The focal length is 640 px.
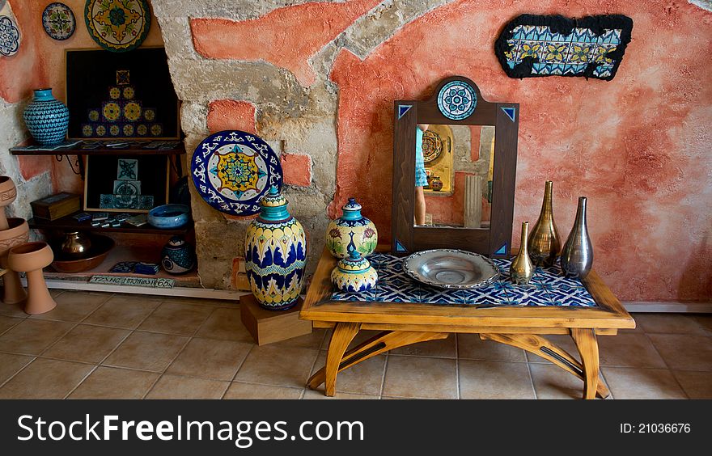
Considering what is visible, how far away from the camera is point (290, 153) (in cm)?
288

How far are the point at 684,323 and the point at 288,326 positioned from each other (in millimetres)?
1800

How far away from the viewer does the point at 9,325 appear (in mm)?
2955

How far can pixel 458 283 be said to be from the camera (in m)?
2.42

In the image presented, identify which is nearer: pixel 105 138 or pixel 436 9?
pixel 436 9

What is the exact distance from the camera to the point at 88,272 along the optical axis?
3.30 m

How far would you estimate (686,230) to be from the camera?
283 centimetres

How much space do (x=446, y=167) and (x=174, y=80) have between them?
1.27 m

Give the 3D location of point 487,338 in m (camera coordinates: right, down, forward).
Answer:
(0.48, 0.40, 2.30)

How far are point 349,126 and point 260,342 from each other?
1.02m

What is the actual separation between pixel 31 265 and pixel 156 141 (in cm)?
85

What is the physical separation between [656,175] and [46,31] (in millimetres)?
3029

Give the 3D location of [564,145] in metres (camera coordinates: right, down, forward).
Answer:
(0.90, -0.36, 2.74)

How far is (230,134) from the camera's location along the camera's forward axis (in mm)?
2885

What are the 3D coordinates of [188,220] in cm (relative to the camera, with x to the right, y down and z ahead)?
(-85, -4, 322)

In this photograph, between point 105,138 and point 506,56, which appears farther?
point 105,138

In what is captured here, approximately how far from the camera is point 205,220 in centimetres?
306

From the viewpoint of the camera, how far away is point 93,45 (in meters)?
3.27

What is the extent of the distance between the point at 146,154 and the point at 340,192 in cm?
97

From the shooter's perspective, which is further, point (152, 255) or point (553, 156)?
point (152, 255)

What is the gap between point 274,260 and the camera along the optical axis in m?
2.56
